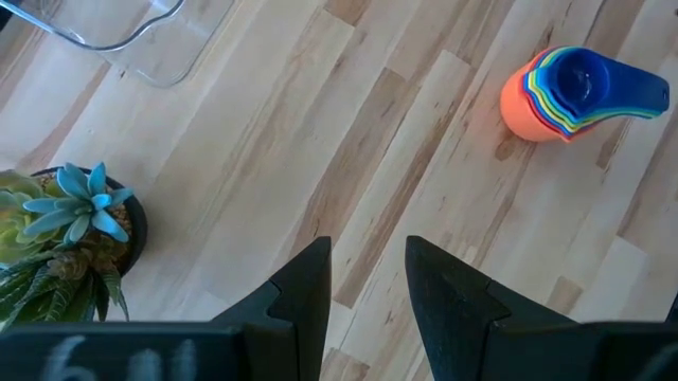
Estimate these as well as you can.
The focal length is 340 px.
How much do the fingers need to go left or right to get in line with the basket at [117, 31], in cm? 22.4 cm left
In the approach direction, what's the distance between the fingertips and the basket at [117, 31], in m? 0.259 m
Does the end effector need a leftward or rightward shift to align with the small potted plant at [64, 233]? left
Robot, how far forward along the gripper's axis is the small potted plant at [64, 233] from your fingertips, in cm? 11.3 cm
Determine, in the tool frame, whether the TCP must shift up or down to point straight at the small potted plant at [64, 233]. down
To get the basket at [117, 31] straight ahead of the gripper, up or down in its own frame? up
